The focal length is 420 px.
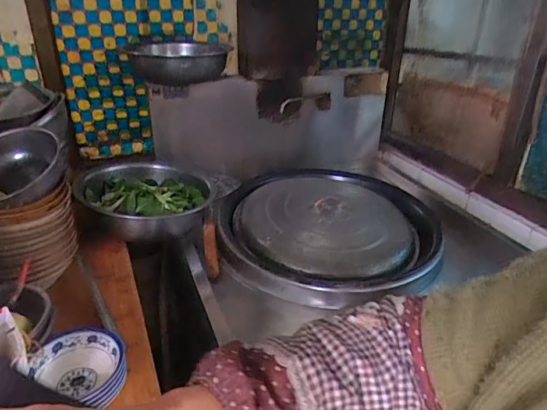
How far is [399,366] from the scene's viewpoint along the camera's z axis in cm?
32.0

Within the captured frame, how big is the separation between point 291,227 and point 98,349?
660 millimetres

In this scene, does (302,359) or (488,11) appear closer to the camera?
(302,359)

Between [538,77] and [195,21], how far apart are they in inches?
46.22

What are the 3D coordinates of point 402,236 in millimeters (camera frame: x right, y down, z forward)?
(391, 94, 1272)

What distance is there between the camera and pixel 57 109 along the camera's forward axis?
104.4 cm

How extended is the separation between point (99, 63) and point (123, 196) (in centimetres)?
58.8

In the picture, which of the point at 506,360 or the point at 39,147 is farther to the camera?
the point at 39,147

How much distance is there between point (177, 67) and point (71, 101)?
0.505 metres

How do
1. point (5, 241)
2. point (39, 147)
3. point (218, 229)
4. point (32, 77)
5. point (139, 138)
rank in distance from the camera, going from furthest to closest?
point (139, 138) → point (32, 77) → point (218, 229) → point (39, 147) → point (5, 241)

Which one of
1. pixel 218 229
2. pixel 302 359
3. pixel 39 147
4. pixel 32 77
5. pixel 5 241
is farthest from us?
pixel 32 77

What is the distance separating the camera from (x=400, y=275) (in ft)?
3.721

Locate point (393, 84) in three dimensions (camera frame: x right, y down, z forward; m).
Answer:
(0.570, -0.570, 1.988)

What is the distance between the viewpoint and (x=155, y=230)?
1.111 meters

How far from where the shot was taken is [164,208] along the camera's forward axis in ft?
3.726

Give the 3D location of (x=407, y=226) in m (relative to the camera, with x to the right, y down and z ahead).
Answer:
(0.417, 0.068, 1.304)

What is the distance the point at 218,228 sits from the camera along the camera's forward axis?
1211 mm

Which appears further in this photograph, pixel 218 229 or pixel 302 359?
pixel 218 229

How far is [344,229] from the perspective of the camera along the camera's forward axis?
125.2cm

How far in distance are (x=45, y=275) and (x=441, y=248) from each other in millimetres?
1004

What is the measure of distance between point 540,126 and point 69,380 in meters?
1.521

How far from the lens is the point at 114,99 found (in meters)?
1.504

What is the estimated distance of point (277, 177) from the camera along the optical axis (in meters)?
1.481
